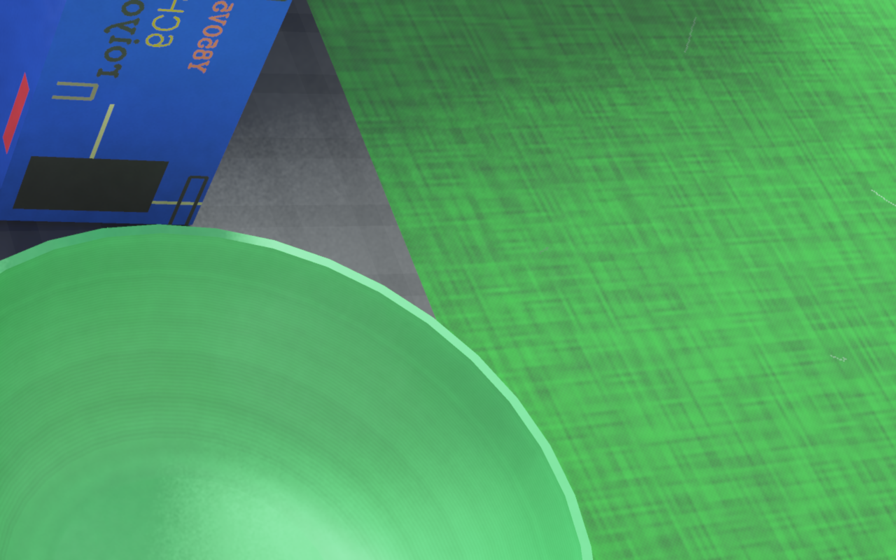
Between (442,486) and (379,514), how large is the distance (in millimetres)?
18

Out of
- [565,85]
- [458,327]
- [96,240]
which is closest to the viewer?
[96,240]

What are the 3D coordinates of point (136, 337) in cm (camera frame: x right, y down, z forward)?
(-8.2, 1.5, 60.6)

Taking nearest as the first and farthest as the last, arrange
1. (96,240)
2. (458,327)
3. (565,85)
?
(96,240) < (458,327) < (565,85)

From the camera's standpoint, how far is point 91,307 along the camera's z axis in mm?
598

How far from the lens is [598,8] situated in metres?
0.812

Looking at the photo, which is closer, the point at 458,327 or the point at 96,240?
the point at 96,240

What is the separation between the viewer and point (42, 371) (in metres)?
0.589

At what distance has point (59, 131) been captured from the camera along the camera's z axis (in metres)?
0.620

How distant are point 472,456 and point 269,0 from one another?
0.433 feet

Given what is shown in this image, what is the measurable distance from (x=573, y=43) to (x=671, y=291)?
0.110 meters

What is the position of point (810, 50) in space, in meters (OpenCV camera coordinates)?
(0.133, -0.085, 0.844)

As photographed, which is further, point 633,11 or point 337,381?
point 633,11

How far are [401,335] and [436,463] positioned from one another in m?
0.036

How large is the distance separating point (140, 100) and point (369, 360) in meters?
0.094

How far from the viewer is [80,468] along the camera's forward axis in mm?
592

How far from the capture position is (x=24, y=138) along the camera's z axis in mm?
618

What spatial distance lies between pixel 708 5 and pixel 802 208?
0.098 metres

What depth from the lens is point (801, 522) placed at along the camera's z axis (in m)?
0.685

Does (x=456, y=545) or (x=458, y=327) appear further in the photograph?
(x=458, y=327)

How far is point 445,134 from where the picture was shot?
0.738 metres

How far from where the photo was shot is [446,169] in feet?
2.387

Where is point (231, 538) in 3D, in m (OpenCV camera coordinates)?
(-0.056, 0.067, 0.597)
